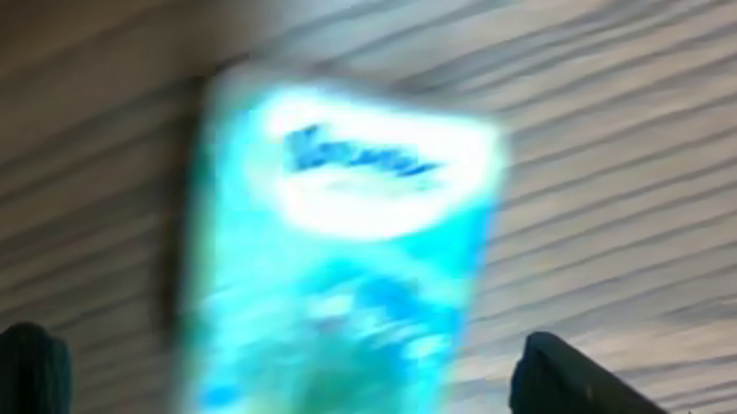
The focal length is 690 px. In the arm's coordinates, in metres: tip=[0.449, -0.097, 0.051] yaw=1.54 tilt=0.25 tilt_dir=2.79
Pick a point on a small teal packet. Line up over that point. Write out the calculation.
Small teal packet: pixel (334, 265)
Going straight down, the gripper lands at: (267, 275)
Gap right in the picture ~ 0.012 m
Gap up in the picture ~ 0.001 m
Picture right, in the arm's axes = (cos(yaw), sin(yaw)) = (cos(1.54), sin(1.54)) = (0.031, 1.000)
Picture up, in the arm's axes = (-sin(yaw), cos(yaw)) = (-1.000, 0.031)
Move = gap right * picture right + gap up * picture up = 0.012 * (0.031, 1.000) + 0.001 * (-1.000, 0.031) = (-0.001, 0.012) m
New position = tip + move = (0.449, -0.097) + (-0.001, 0.012) = (0.448, -0.085) m
Length of the move = sqrt((-0.001)**2 + 0.012**2) = 0.012 m
Lined up before moving (within 0.02 m)? 0.012 < 0.02, so yes
